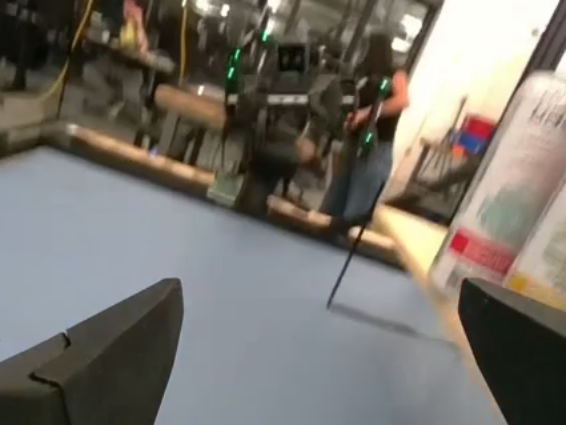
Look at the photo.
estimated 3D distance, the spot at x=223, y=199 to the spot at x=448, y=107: 160 in
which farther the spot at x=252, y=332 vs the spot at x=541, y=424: The spot at x=252, y=332
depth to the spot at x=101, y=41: 150 in
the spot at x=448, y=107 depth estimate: 169 in
